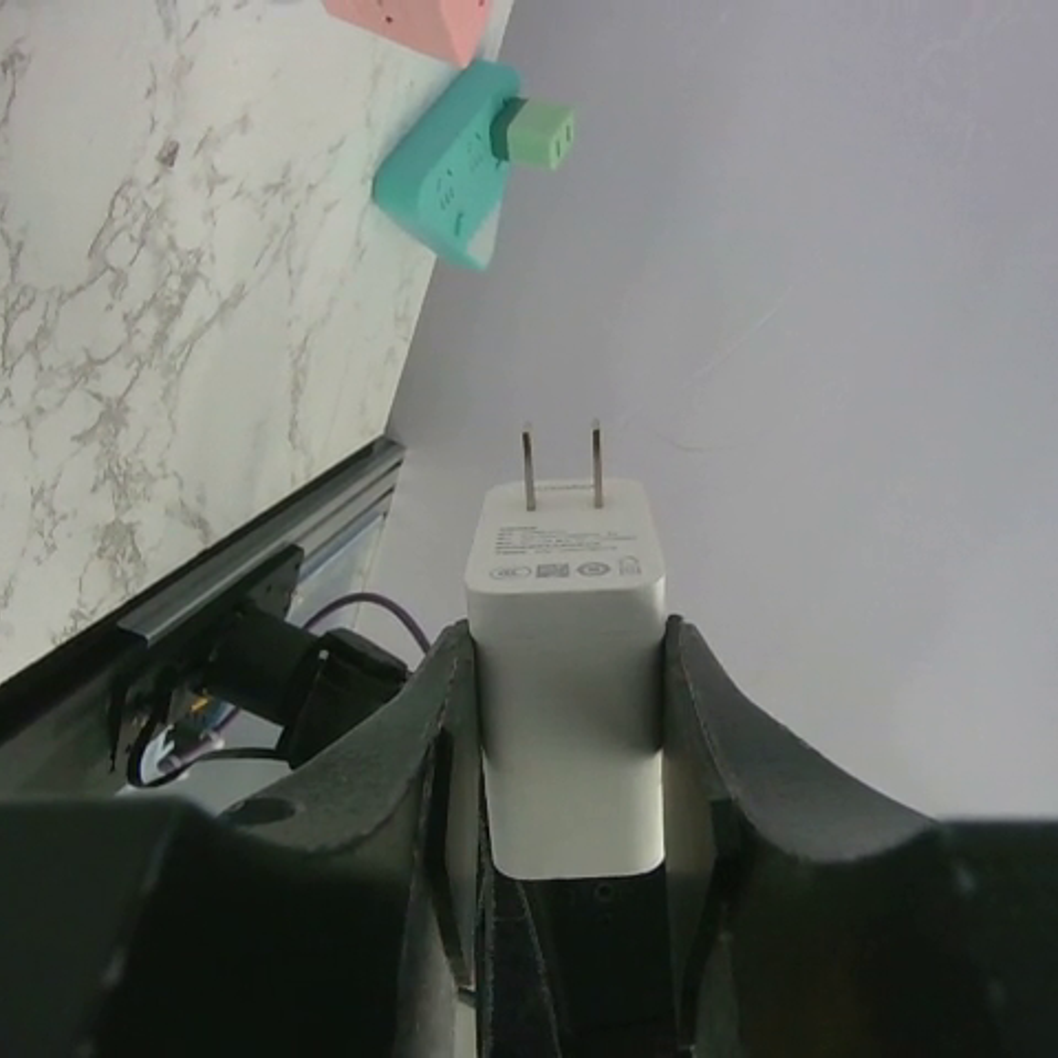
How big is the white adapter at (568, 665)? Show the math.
Physical size: about 6.9 cm
Edges: (561, 480), (576, 877)
Apparent size = sqrt((576 - 561)^2 + (877 - 480)^2) = 397 px
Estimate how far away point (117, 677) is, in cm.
46.1
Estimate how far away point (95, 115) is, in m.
0.287
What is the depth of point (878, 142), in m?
0.658
